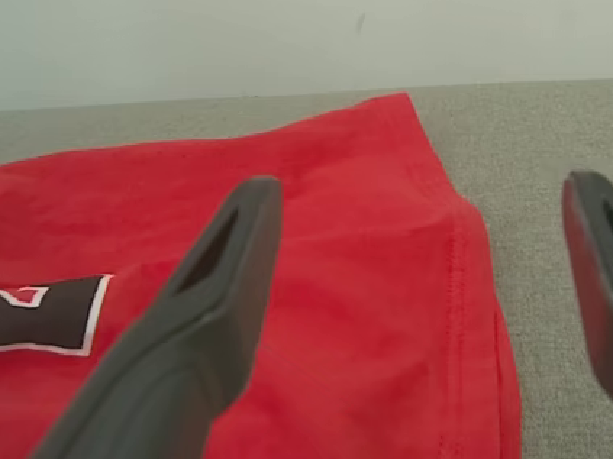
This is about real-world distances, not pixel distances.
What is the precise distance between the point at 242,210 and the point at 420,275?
0.536 feet

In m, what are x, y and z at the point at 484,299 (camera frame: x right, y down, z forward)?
(0.063, 0.025, 0.252)

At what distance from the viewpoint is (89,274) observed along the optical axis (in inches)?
11.67

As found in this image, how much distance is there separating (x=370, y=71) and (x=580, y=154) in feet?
1.000

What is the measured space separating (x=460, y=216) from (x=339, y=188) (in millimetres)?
64

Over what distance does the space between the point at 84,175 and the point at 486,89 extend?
0.230m

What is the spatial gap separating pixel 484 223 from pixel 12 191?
196 mm

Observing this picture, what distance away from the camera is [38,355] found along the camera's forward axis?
0.252m

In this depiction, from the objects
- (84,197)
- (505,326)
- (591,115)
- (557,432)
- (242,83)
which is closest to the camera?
(557,432)

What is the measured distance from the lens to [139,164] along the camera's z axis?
0.336 m

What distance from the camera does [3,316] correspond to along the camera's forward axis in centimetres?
25.1

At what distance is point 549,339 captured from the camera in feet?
0.787

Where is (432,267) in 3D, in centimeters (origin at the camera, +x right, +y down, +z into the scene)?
(4.6, 1.4, 26.1)

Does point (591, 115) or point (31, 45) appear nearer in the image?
point (591, 115)

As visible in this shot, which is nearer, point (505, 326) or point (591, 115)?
point (505, 326)

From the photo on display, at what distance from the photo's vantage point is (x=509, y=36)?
559 millimetres

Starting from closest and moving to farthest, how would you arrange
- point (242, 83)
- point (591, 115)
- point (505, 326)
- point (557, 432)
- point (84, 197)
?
point (557, 432)
point (505, 326)
point (84, 197)
point (591, 115)
point (242, 83)

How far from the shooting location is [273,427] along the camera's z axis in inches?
8.68

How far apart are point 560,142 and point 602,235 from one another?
0.900ft

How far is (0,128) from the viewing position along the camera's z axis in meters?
0.484

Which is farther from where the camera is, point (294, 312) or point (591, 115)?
point (591, 115)

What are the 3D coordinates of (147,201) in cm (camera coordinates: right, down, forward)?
(-6.7, -1.3, 32.5)

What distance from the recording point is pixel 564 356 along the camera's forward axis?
233 millimetres
